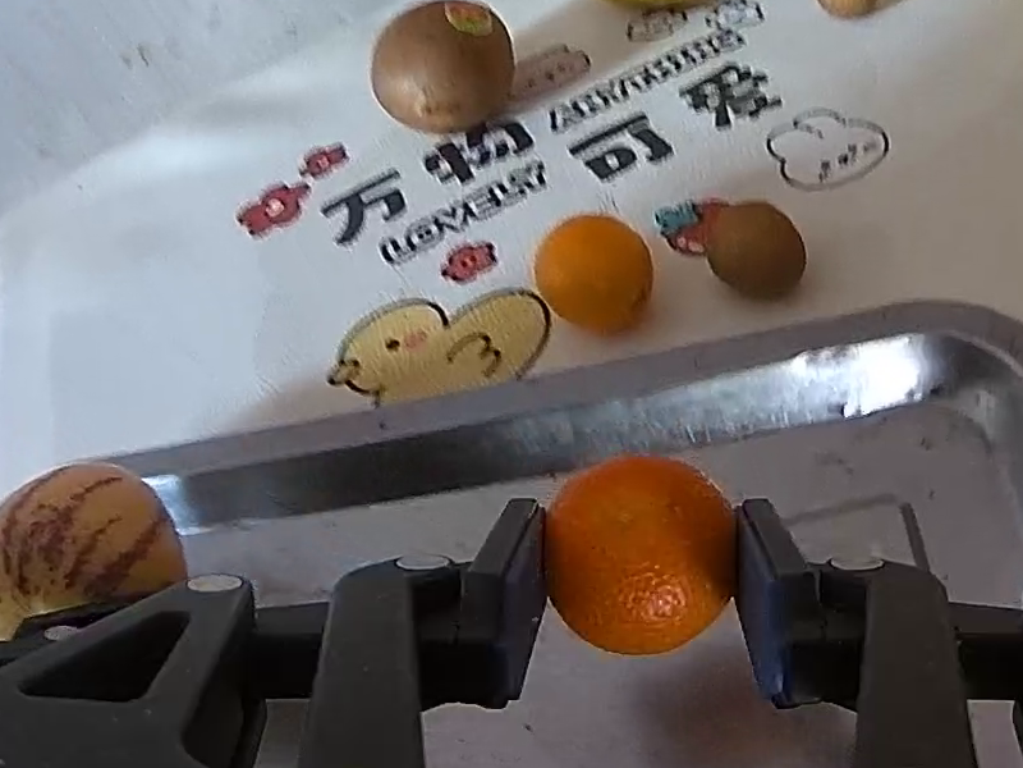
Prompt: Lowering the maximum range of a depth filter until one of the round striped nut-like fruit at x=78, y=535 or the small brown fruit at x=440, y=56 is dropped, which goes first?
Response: the small brown fruit

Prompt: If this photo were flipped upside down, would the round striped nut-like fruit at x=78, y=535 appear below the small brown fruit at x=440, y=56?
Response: no

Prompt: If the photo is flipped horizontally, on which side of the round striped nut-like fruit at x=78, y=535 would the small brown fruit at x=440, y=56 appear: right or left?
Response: left

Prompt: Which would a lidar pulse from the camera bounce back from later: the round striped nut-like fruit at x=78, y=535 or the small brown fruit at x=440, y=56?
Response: the small brown fruit

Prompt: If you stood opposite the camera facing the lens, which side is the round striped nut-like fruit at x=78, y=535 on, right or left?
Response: right

